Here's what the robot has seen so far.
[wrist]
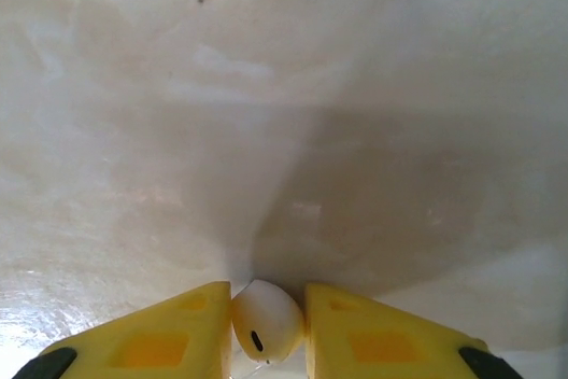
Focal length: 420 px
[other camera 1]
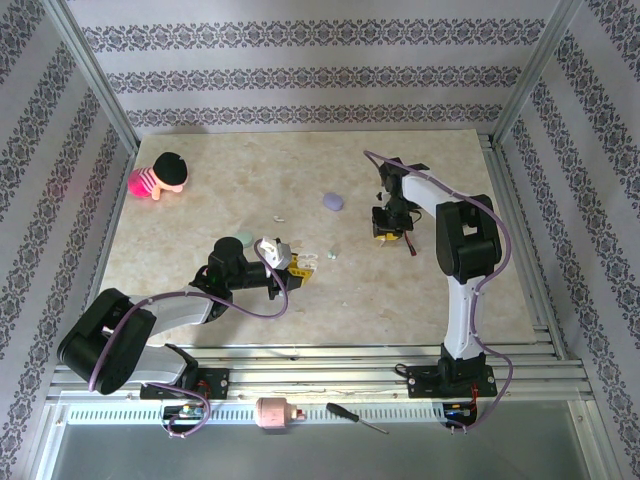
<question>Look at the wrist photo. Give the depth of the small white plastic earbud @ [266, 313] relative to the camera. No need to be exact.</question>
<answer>approximately 8 cm</answer>
